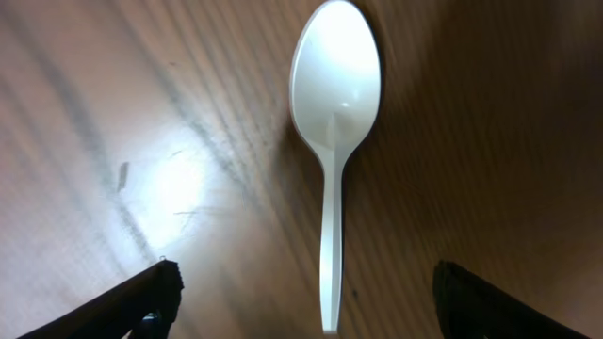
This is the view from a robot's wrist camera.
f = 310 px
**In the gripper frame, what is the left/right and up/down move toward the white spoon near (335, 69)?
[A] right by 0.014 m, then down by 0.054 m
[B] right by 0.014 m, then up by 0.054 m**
B

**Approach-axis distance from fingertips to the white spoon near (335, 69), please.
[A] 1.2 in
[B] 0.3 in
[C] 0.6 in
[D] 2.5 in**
D

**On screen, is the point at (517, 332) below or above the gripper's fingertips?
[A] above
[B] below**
B

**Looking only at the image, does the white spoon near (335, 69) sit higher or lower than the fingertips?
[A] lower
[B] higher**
B

